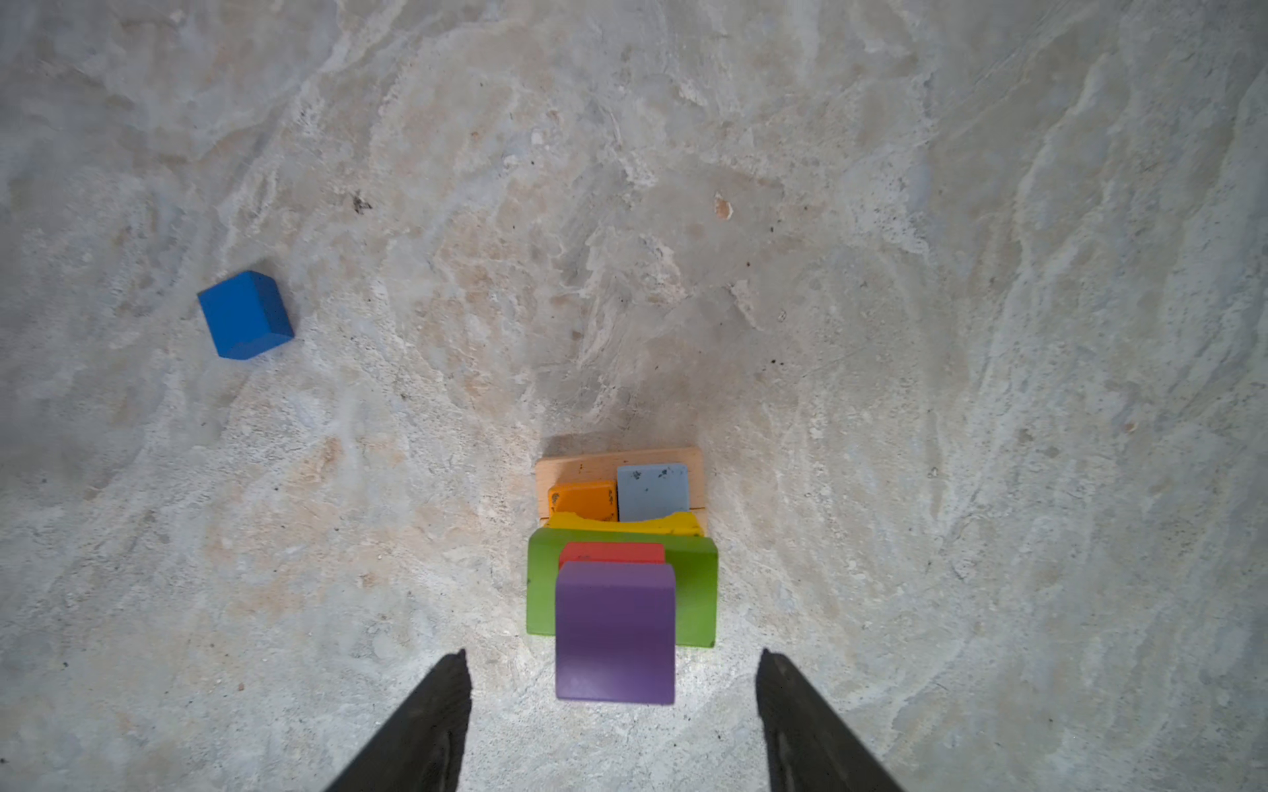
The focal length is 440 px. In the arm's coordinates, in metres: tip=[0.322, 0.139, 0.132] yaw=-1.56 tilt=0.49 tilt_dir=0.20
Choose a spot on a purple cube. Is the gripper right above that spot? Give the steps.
Purple cube: at (615, 631)
Going straight down, the gripper lands at: (615, 634)
Error right in the picture ≈ 0.000 m
Error up in the picture ≈ 0.001 m
Picture right, in the arm's axes = (cos(yaw), sin(yaw)) = (cos(-1.56), sin(-1.56)) = (0.011, -1.000)
Picture up, in the arm's axes = (-sin(yaw), cos(yaw)) = (1.000, 0.011)
Move = error right × picture right + error up × picture up = 0.000 × (0.011, -1.000) + 0.001 × (1.000, 0.011) = (0.001, 0.000) m
Goal = tip + move = (0.322, 0.139) + (0.001, 0.000) = (0.323, 0.139) m
Distance to move = √(0.001² + 0.000²) = 0.001 m
Lined up (within 0.02 m)? 0.001 < 0.02, so yes
